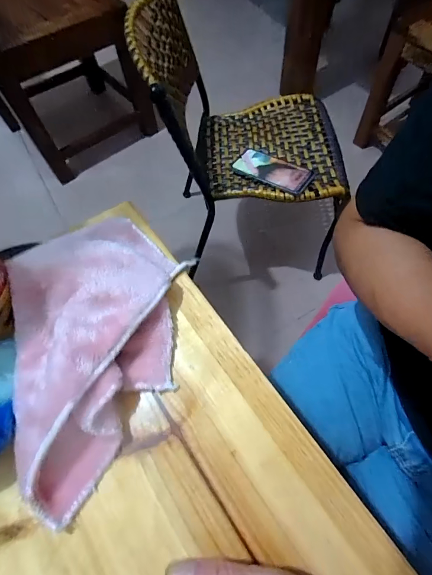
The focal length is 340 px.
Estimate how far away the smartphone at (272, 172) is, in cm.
70.6
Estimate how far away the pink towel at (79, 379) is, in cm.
28.4
